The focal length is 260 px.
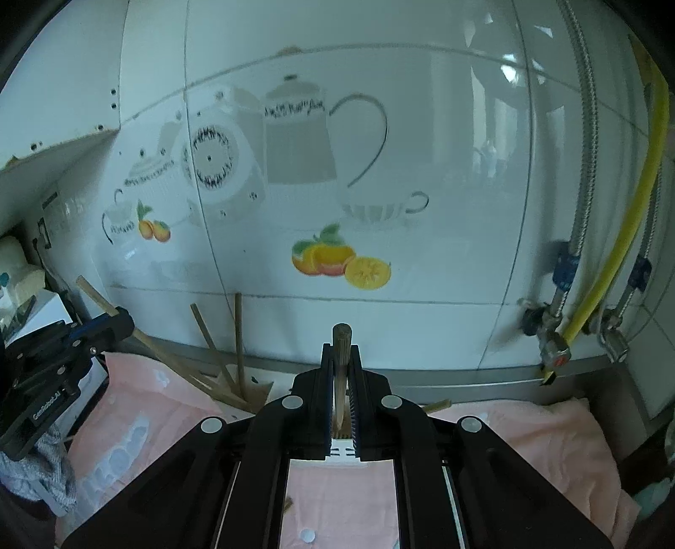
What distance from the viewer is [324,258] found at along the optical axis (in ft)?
0.843

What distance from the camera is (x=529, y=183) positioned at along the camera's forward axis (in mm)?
176

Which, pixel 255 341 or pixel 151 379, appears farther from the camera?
pixel 151 379

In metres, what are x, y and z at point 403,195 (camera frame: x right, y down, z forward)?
(0.058, -0.079, 0.211)

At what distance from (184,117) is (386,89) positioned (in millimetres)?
201

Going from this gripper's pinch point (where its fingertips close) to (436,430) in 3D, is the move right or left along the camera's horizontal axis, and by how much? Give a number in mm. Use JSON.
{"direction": "right", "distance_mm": 29}

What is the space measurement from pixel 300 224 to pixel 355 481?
13.39 inches

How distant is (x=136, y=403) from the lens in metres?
0.381

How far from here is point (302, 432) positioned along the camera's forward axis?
0.067 meters

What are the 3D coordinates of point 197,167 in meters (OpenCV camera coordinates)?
(-0.145, -0.124, 0.221)

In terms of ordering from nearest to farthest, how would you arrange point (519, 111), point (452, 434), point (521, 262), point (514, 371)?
point (452, 434) < point (519, 111) < point (521, 262) < point (514, 371)

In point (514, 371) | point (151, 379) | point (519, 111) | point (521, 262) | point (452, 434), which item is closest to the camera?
point (452, 434)

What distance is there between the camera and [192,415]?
37.7 centimetres

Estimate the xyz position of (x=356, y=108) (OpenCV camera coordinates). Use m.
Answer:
(0.016, -0.147, 0.176)

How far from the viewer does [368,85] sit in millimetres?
163

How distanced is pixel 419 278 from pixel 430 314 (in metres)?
0.049

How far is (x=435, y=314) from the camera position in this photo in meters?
0.271

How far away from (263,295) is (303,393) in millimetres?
225

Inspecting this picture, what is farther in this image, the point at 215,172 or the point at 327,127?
the point at 215,172

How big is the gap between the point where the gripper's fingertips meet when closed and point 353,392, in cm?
4.5

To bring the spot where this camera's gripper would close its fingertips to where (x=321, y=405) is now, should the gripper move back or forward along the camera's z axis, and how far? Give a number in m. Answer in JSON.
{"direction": "back", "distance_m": 0.052}

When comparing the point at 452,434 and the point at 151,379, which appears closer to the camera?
the point at 452,434

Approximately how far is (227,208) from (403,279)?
7.63 inches

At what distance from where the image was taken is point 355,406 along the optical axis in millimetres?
77

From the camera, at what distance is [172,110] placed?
0.187 m

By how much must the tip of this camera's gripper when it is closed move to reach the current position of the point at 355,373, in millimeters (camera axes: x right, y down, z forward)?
(6, -4, -34)

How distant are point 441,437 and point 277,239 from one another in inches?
9.06
